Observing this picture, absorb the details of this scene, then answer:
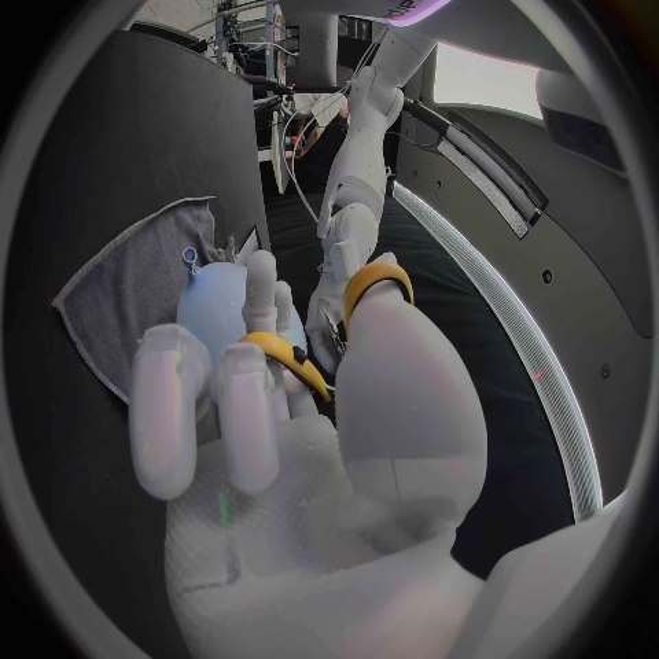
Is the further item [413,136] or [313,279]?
[413,136]

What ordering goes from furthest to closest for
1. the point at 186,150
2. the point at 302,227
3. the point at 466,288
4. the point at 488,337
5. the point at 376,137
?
the point at 302,227 > the point at 466,288 > the point at 488,337 > the point at 376,137 > the point at 186,150

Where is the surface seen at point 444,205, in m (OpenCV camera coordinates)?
(1.305, -1.075, 1.602)

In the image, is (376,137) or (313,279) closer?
(376,137)

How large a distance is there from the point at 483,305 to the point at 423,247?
2.507 feet

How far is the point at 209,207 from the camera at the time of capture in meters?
0.281

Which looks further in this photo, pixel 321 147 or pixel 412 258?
pixel 321 147

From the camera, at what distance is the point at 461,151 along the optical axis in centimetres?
38.8

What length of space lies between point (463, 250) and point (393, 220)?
914mm

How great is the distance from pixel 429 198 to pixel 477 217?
77.5 centimetres

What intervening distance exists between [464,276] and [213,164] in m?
1.964

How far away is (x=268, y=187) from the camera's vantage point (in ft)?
7.508

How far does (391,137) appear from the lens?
6.945 feet

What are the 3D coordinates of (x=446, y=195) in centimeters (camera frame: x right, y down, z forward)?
(131.1, -113.9, 153.5)

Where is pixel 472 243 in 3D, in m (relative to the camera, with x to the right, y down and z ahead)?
(1.365, -0.623, 1.312)

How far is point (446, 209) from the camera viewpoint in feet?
5.173

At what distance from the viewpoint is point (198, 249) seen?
0.249 meters

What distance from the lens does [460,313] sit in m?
1.163

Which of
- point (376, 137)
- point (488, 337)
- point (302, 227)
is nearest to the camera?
point (376, 137)

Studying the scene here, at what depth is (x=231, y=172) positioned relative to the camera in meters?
0.353

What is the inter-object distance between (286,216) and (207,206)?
191.1cm

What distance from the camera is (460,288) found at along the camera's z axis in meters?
1.334

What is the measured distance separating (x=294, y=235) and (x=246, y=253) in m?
1.320
